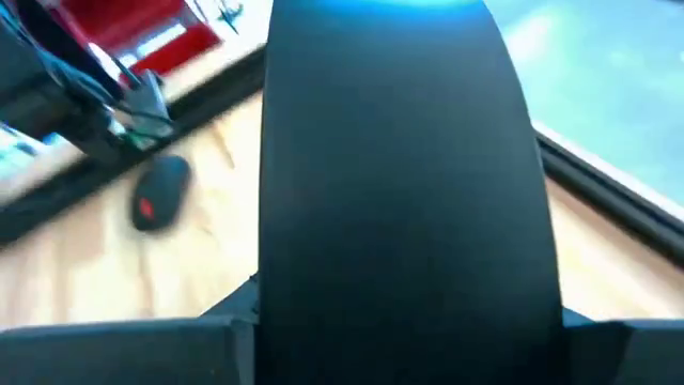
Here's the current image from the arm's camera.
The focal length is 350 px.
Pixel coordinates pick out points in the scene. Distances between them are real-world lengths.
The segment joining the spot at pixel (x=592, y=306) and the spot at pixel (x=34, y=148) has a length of 774 millimeters.
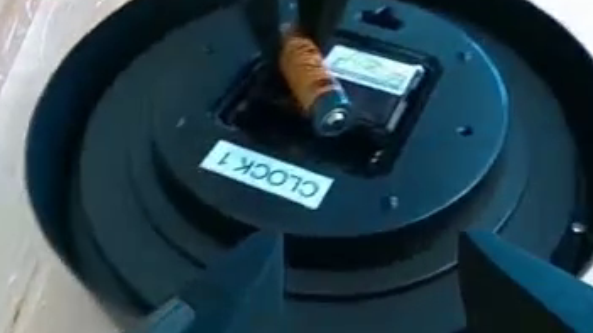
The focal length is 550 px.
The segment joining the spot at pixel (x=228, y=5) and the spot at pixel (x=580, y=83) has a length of 145 millimeters.
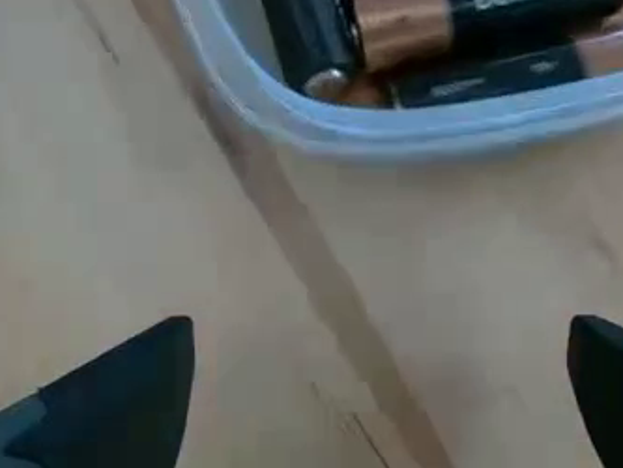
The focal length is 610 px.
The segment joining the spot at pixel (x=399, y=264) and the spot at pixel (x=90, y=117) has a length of 81 millimeters.
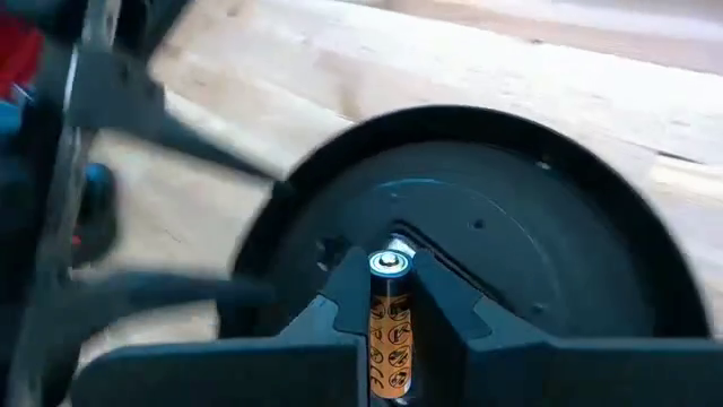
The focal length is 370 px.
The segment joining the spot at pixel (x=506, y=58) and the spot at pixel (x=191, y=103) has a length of 280 millimeters.
